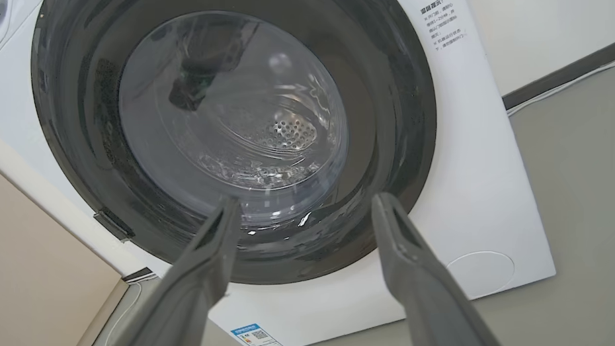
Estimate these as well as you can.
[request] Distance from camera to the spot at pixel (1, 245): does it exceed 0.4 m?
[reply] Yes
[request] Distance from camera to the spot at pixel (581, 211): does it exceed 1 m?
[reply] No
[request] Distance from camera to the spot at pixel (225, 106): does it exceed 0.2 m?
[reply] Yes
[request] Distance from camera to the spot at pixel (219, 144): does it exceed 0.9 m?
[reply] No
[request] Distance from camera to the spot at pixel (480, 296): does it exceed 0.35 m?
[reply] Yes
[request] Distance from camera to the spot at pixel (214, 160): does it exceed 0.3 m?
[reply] Yes
